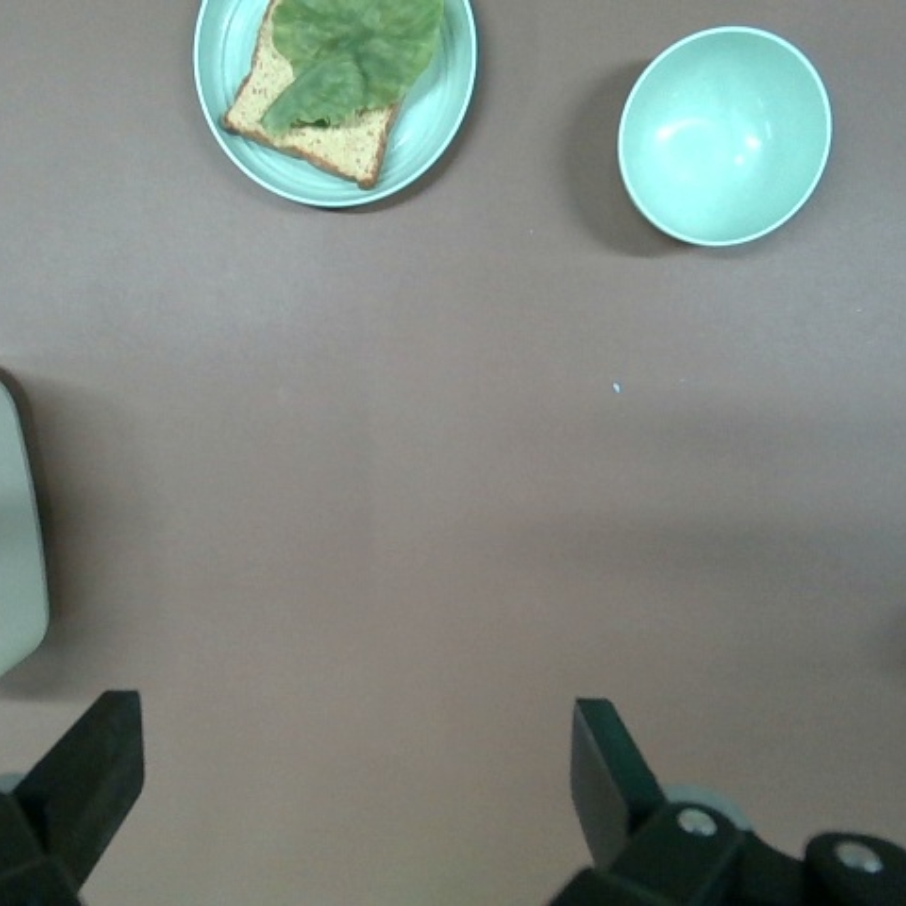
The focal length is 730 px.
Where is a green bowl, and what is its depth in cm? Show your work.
Location: (723, 140)
Edges: (618, 135), (829, 135)
Apparent size = 829 - 618 = 211 px
Physical size ~ 13.4 cm
Depth = focal length * physical size / apparent size = 730 * 13.4 / 211 = 46.4 cm
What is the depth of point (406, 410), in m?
0.57
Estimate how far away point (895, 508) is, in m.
0.56
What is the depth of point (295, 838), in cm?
63.9
